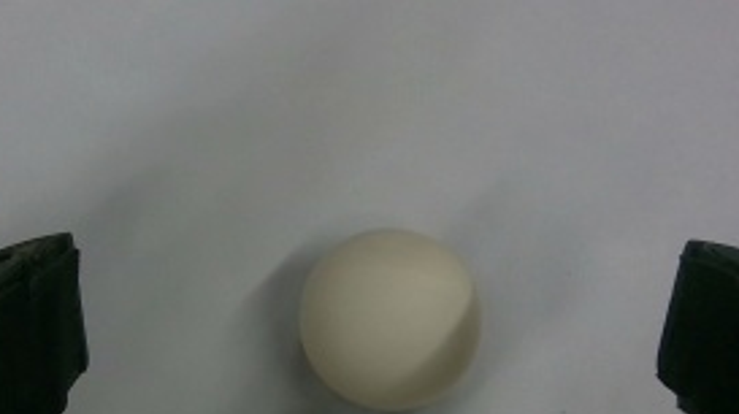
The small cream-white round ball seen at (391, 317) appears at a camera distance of 5 inches.
